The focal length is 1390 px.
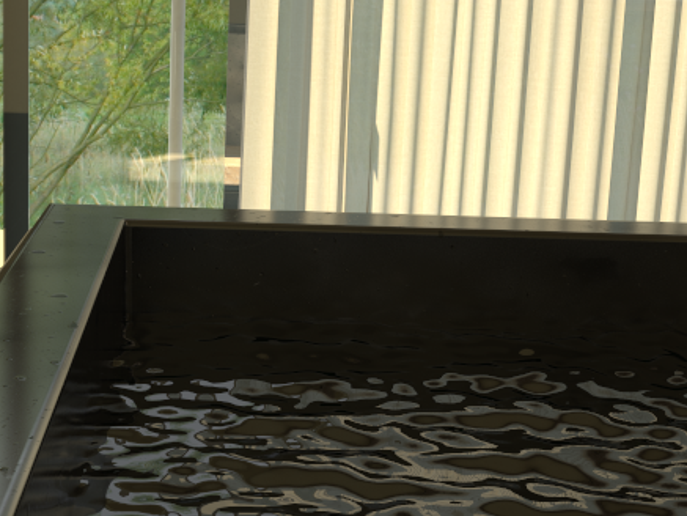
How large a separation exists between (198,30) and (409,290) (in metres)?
2.41

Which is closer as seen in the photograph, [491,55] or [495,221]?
[495,221]

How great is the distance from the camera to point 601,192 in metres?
3.82

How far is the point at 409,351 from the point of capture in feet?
4.86

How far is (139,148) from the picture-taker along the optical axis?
3.90m

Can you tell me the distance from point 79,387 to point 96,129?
291 centimetres

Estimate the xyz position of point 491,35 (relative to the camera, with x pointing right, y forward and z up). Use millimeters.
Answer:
(395, 3727, 595)

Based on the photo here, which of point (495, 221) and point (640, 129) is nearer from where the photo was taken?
point (495, 221)

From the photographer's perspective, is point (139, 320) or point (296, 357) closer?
point (296, 357)

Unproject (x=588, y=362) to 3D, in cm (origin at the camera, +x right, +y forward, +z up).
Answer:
(26, 148, -11)

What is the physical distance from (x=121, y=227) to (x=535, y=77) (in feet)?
7.88

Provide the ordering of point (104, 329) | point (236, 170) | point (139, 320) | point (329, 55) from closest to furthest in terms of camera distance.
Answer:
point (104, 329)
point (139, 320)
point (329, 55)
point (236, 170)

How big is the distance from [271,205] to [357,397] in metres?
2.47

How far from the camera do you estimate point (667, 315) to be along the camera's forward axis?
1616 mm

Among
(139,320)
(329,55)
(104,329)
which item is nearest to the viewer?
(104,329)

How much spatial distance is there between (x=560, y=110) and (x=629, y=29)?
0.29 metres

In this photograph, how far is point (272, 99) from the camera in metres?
3.70

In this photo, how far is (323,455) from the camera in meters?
1.15

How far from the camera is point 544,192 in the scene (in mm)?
3813

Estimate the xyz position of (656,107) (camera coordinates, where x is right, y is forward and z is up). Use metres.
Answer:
(0.85, 3.81, 0.41)

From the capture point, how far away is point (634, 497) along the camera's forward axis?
1.09 metres

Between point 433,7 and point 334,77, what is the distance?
320mm

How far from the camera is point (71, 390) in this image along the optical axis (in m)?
1.00
